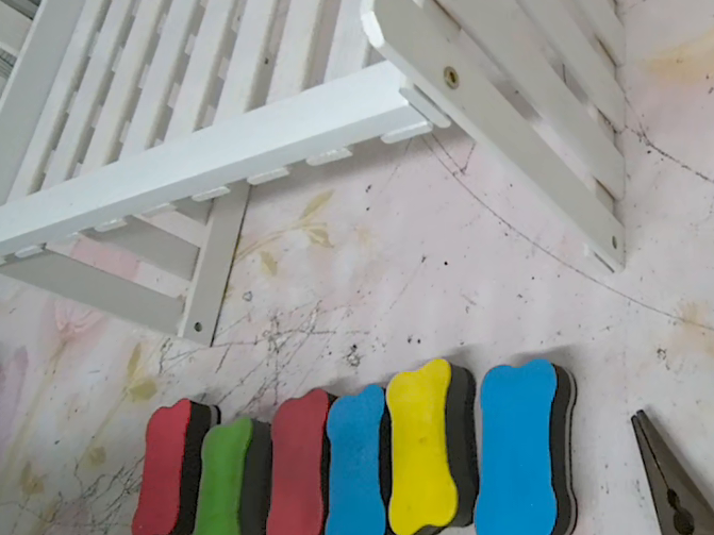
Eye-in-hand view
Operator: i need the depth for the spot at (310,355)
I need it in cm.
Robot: 43.5 cm
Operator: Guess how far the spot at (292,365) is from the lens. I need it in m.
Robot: 0.443 m
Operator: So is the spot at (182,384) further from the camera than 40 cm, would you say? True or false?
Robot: true
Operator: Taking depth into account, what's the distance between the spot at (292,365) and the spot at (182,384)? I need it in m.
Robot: 0.097 m
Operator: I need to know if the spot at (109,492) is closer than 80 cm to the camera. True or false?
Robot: true
